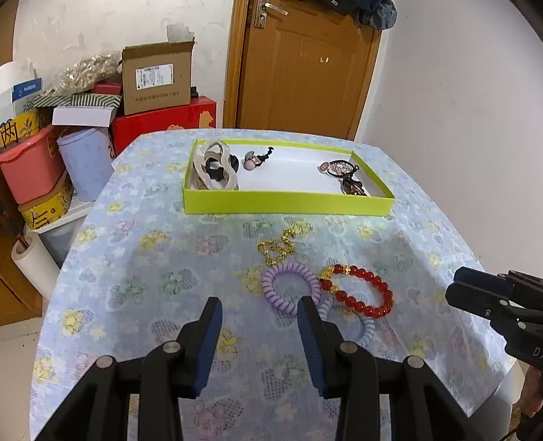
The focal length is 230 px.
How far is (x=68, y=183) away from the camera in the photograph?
0.600 meters

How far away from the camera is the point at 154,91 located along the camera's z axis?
2.101 ft

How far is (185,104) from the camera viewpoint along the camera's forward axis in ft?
2.423

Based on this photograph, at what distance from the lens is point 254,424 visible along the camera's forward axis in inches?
4.25

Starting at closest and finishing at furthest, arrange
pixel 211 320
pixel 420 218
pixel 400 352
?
1. pixel 211 320
2. pixel 400 352
3. pixel 420 218

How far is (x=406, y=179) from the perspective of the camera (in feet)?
1.470

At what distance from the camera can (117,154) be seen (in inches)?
27.04

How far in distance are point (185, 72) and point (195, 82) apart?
7.17 inches

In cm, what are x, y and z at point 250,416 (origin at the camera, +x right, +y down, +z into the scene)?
(-1.2, 12.9, 11.2)

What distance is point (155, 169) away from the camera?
0.324m

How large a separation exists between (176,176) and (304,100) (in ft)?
3.385

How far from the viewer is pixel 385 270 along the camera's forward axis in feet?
0.768

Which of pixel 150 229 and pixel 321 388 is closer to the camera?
pixel 321 388

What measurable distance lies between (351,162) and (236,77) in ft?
2.529

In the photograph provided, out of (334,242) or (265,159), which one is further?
(265,159)

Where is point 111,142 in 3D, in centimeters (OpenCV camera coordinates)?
(-55.7, -29.4, 64.7)

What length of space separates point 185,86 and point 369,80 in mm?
1131

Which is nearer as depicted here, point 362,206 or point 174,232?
point 174,232

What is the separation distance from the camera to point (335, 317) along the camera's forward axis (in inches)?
7.18

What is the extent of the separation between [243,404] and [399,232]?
0.933 ft

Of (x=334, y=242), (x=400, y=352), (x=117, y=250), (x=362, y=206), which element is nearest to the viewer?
(x=400, y=352)

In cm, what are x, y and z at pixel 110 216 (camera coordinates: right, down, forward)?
(-19.5, -1.0, 23.4)

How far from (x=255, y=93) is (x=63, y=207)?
0.923 metres
